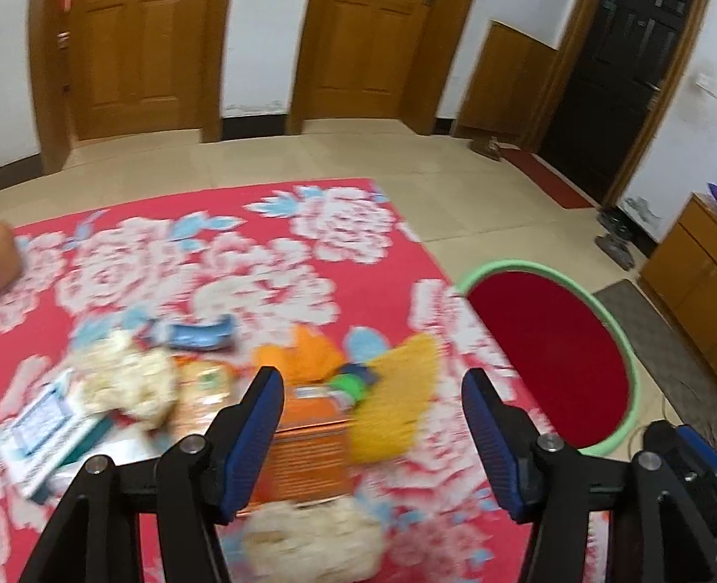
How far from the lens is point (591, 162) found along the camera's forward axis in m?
2.080

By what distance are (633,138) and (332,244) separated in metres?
2.519

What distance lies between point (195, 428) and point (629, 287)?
1920mm

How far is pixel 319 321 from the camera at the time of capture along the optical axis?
27.8 cm

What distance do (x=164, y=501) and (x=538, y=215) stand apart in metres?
1.982

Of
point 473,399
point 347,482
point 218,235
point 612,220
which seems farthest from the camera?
point 612,220

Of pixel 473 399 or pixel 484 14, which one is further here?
pixel 484 14

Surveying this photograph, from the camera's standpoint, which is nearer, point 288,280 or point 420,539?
point 420,539

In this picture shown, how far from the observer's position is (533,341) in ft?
1.499

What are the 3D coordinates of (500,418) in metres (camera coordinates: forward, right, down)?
(0.085, 0.037, 0.034)

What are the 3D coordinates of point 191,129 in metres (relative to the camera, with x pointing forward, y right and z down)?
(1.651, -0.921, -0.872)

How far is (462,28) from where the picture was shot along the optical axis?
161.8 cm

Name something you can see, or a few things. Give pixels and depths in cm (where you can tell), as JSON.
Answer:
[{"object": "red floral tablecloth", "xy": [161, 257], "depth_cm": 29.0}, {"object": "orange box", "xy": [309, 449], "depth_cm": 15.3}, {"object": "yellow foam net", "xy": [396, 402]}, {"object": "blue wrapper", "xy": [202, 335], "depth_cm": 23.3}]

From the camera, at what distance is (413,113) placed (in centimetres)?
214.1

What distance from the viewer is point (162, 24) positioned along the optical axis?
117.8 centimetres

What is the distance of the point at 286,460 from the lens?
0.150m

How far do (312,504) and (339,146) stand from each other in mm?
1831

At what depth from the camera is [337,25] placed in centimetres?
157.9
